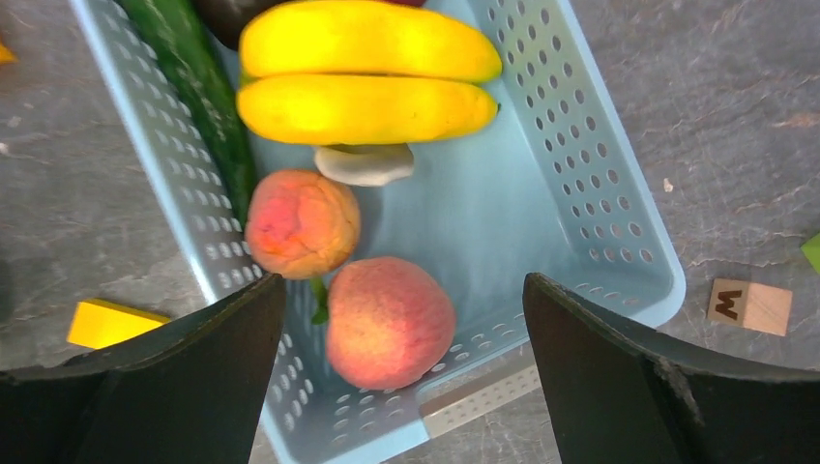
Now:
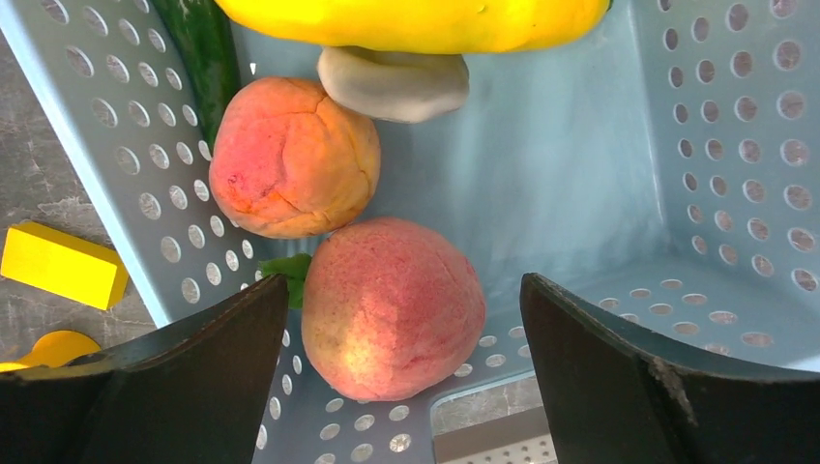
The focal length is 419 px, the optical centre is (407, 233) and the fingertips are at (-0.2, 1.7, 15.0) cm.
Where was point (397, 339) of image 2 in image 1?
[406, 324]
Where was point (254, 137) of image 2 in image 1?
[278, 202]
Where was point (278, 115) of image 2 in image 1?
[292, 188]
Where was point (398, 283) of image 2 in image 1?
[401, 288]
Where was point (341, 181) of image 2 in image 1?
[336, 226]
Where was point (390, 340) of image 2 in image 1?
[401, 325]
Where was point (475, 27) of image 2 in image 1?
[411, 126]
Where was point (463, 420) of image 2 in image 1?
[435, 394]
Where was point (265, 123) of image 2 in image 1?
[284, 192]
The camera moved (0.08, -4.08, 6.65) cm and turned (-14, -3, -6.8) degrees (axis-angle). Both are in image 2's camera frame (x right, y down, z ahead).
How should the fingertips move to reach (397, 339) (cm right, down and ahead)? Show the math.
Match in image 1: (406, 324)
Lens distortion: small
With the camera's turn undone = (406, 324) rotated by (14, 3, 6.8) degrees = (423, 221)
Disparity in y = 221 - 339 = -118 px
Pixels from centre = 221 - 233 = -12 px
Depth = (focal length * move down - pixels from centre * move ahead) / disparity = (419 * (-4.08) - (-12) * 6.65) / (-118) = (-1709.52 - (-79.8)) / (-118) = -1629.72 / (-118) = 13.8 cm
Right of the camera = (x - centre x) * depth / focal length = (397 - 407) * 13.8 / 419 = -0.3 cm
Down from the camera = (y - centre y) * depth / focal length = (339 - 233) * 13.8 / 419 = 3.5 cm
Offset = (right, down, depth) - fingertips = (-0.3, 3.5, 13.8) - (-0.2, 1.7, 15.0) = (-0.1, 1.8, -1.2) cm
Between the fingers? yes
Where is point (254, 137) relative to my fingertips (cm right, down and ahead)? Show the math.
Match in image 1: (278, 202)
Lens distortion: small
With the camera's turn undone = (278, 202) rotated by (14, 3, 6.8) degrees = (306, 82)
Disparity in y = 82 - 137 = -55 px
Pixels from centre = 82 - 233 = -151 px
Depth = (focal length * move down - pixels from centre * move ahead) / disparity = (419 * (-4.08) - (-151) * 6.65) / (-55) = (-1709.52 - (-1004.15)) / (-55) = -705.37 / (-55) = 12.8 cm
Right of the camera = (x - centre x) * depth / focal length = (254 - 407) * 12.8 / 419 = -4.7 cm
Down from the camera = (y - centre y) * depth / focal length = (137 - 233) * 12.8 / 419 = -2.9 cm
Offset = (right, down, depth) - fingertips = (-4.7, -2.9, 12.8) - (-0.2, 1.7, 15.0) = (-4.5, -4.6, -2.2) cm
Between the fingers? no
